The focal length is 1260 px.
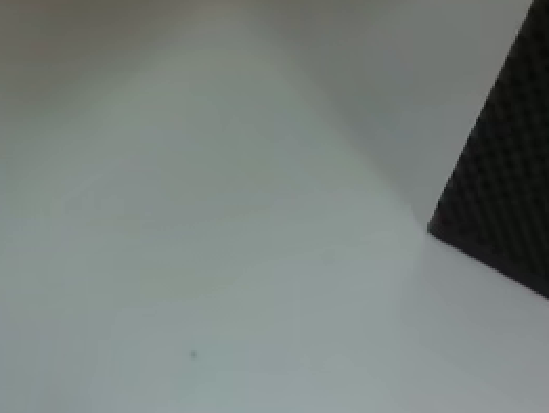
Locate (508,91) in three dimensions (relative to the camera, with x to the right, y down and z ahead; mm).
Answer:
(32, -16, 181)

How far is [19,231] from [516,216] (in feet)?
0.277

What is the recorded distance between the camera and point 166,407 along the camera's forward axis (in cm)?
21.1

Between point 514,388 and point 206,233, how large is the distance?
0.193 ft

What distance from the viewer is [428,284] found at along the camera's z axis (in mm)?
224

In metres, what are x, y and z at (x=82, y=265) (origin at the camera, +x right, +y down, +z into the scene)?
(-0.034, 0.010, 0.220)

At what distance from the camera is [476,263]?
226mm

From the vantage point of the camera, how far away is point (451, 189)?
21.1cm

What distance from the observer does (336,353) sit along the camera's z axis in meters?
0.217

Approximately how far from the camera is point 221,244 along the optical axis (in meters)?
0.224

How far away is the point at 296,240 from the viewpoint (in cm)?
22.5

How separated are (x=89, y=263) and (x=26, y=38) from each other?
0.047m

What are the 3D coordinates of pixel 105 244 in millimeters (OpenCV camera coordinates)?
(-30, 7, 222)

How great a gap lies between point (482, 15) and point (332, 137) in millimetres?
38

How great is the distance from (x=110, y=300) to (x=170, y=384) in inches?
0.73

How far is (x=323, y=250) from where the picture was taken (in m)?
0.225

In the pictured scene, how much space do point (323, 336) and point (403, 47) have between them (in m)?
0.059

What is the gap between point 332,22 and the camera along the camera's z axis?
9.62 inches
